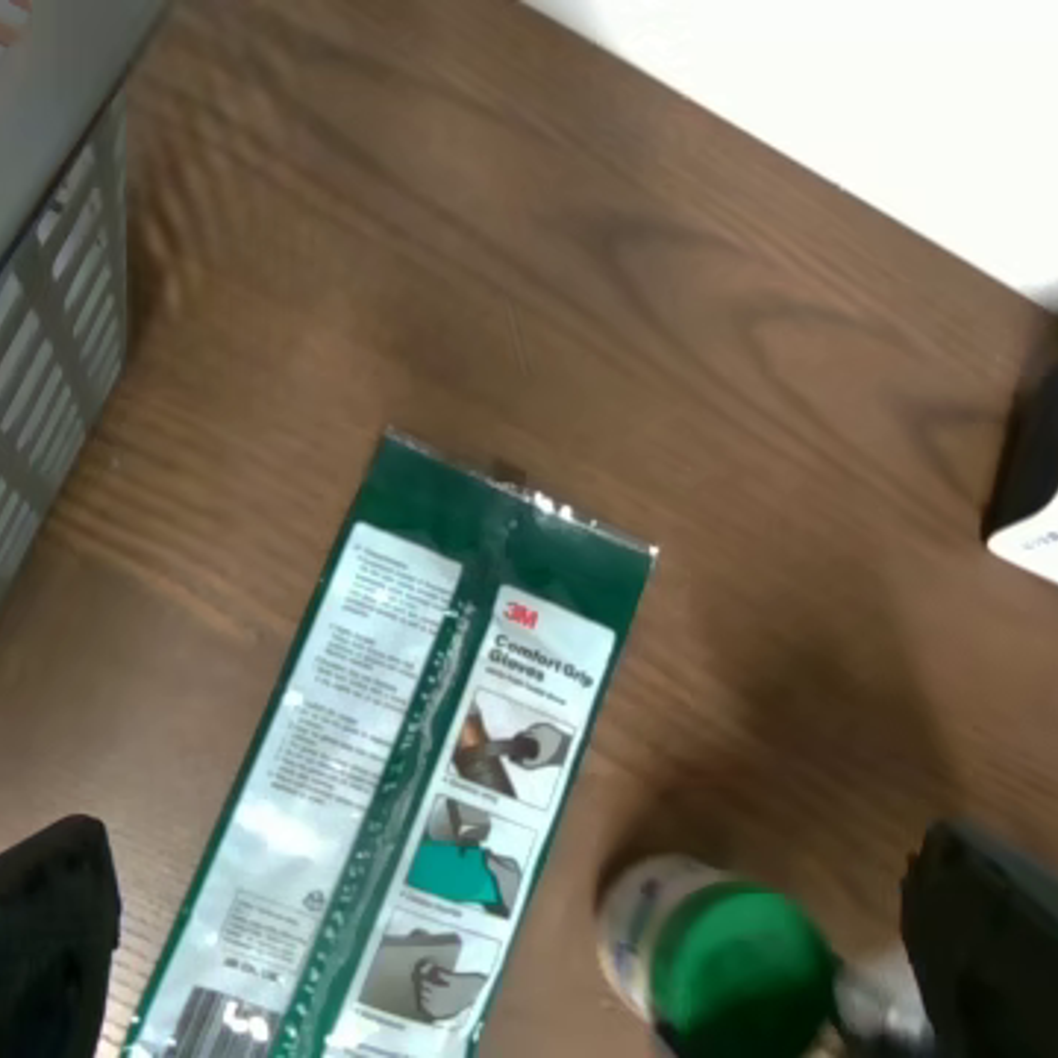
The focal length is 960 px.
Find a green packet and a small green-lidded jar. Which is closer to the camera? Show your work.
Green packet: pixel (374, 856), depth ≈ 39.4 cm
Small green-lidded jar: pixel (721, 968), depth ≈ 35.4 cm
Depths: 35.4 < 39.4
Answer: small green-lidded jar
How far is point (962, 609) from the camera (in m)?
0.50
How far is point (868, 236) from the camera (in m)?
0.52
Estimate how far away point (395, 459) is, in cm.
43.3
